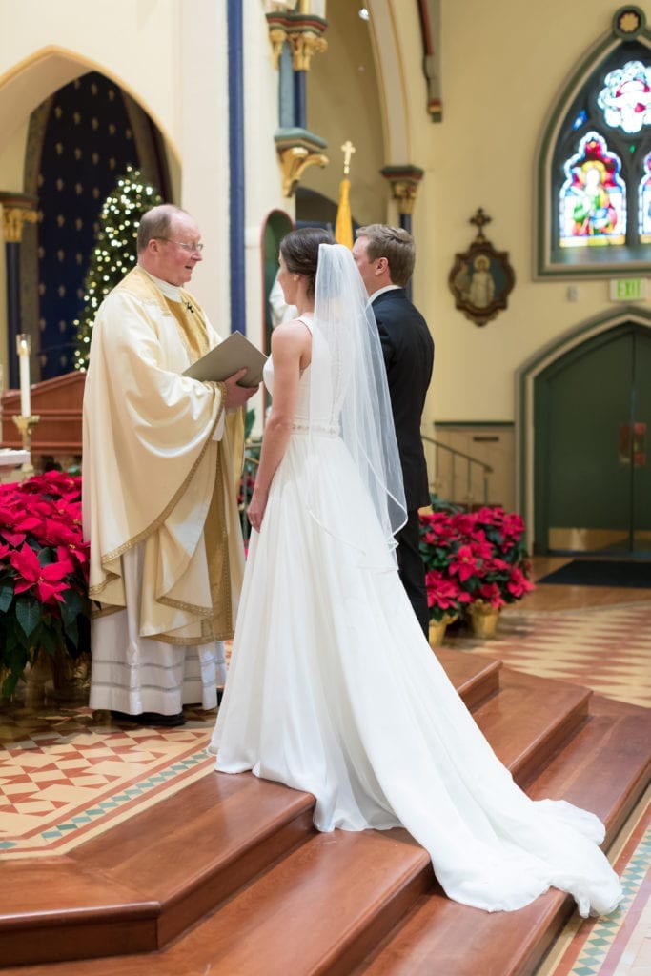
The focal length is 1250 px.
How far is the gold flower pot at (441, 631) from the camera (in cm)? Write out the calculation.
Opposite edges: (448, 614), (431, 646)
True size ≈ 21.6 cm
Apparent size = sqrt((448 - 431)^2 + (646 - 614)^2) = 36 px
Depth = focal length * true size / apparent size = 1250 * 21.6 / 36 = 750.0 cm
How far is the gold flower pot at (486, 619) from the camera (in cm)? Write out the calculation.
Opposite edges: (481, 600), (481, 639)
True size ≈ 24.5 cm
Apparent size = 639 - 600 = 39 px
Depth = focal length * true size / apparent size = 1250 * 24.5 / 39 = 785.3 cm
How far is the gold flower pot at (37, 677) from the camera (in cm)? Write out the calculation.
Opposite edges: (39, 654), (38, 707)
True size ≈ 22.2 cm
Apparent size = sqrt((39 - 38)^2 + (707 - 654)^2) = 53 px
Depth = focal length * true size / apparent size = 1250 * 22.2 / 53 = 523.6 cm
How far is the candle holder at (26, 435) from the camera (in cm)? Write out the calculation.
Opposite edges: (23, 414), (30, 476)
True size ≈ 28.7 cm
Apparent size = sqrt((30 - 23)^2 + (476 - 414)^2) = 62 px
Depth = focal length * true size / apparent size = 1250 * 28.7 / 62 = 578.6 cm
